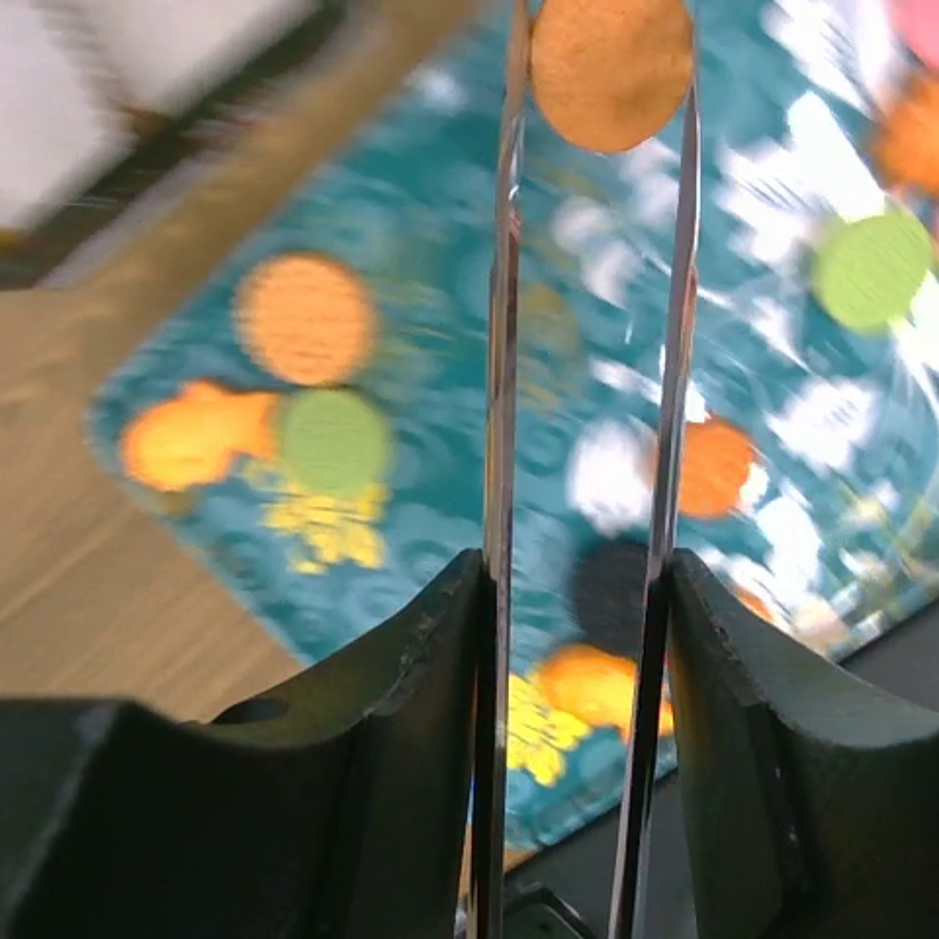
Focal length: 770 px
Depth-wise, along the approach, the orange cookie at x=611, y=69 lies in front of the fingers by 4.5 in.
